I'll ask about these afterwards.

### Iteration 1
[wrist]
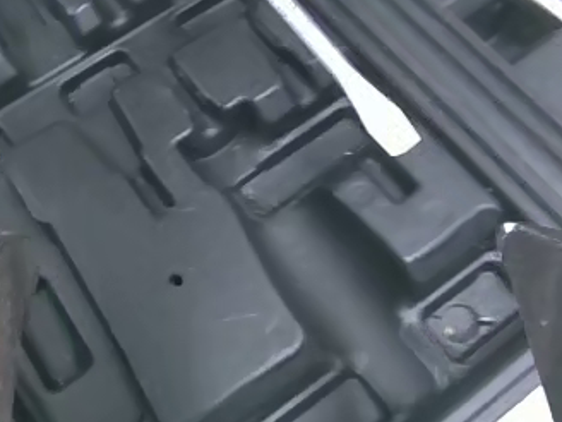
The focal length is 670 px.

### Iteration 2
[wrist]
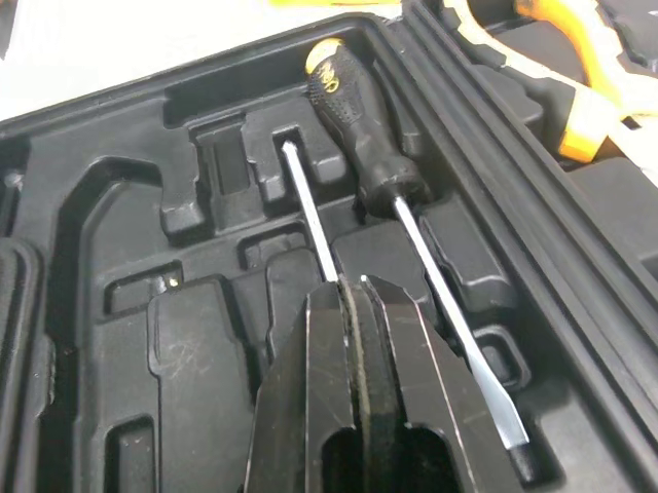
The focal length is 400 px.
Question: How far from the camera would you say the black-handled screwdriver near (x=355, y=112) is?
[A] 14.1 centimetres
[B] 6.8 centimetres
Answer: A

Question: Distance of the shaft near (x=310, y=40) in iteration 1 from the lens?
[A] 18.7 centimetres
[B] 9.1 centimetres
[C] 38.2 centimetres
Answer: A

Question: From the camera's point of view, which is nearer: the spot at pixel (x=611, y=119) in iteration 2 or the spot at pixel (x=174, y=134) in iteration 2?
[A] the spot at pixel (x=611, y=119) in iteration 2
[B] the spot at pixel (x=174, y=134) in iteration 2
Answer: A

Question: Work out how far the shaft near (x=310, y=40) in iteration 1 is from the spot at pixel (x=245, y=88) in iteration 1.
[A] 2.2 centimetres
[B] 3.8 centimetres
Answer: A

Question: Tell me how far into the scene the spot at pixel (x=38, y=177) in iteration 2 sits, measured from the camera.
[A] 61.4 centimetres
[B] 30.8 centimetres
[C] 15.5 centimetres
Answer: C

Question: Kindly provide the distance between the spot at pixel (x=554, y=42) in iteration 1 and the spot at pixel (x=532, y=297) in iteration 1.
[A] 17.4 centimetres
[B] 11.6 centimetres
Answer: B

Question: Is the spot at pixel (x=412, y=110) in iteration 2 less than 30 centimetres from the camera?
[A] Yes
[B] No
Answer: A

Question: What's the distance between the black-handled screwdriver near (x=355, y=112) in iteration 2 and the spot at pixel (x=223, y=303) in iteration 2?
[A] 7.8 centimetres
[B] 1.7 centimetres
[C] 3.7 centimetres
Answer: A

